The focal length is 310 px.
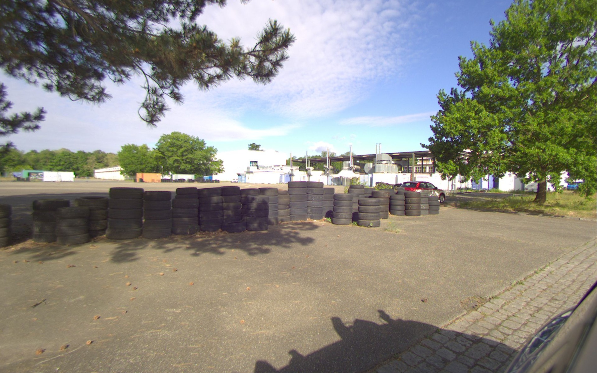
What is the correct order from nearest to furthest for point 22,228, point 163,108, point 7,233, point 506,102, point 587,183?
1. point 163,108
2. point 7,233
3. point 22,228
4. point 587,183
5. point 506,102

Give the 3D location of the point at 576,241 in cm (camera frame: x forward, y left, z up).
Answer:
(766, -701, -140)

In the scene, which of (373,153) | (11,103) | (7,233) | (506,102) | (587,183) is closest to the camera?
(7,233)

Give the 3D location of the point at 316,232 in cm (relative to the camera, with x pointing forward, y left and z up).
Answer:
(810, -56, -124)

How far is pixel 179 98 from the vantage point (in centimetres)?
467

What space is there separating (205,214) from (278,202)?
2342 mm

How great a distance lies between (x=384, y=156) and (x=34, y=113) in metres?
59.0

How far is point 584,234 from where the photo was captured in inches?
347

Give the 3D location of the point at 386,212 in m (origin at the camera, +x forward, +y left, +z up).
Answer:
(11.54, -3.44, -1.05)

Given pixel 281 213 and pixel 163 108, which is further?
pixel 281 213

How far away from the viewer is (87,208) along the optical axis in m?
6.70

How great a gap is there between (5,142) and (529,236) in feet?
44.4

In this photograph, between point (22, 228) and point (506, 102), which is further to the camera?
point (506, 102)

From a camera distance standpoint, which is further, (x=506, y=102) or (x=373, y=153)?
(x=373, y=153)

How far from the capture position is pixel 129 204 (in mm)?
7188

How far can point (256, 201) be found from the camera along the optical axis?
8.43 m

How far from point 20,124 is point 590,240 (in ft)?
50.4

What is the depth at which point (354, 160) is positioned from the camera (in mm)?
73347

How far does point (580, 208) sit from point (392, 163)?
162 feet

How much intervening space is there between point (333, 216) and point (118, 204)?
239 inches

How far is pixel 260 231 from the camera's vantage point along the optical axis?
8278 millimetres

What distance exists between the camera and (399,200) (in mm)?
13273

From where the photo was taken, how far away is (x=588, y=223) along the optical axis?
11537mm
